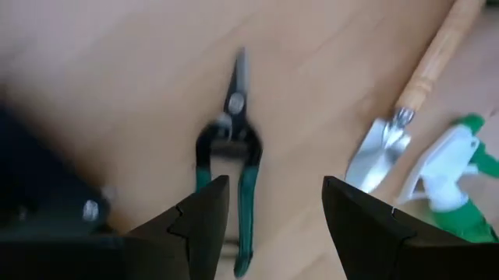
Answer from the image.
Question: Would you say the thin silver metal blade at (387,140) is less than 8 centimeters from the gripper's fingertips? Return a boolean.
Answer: False

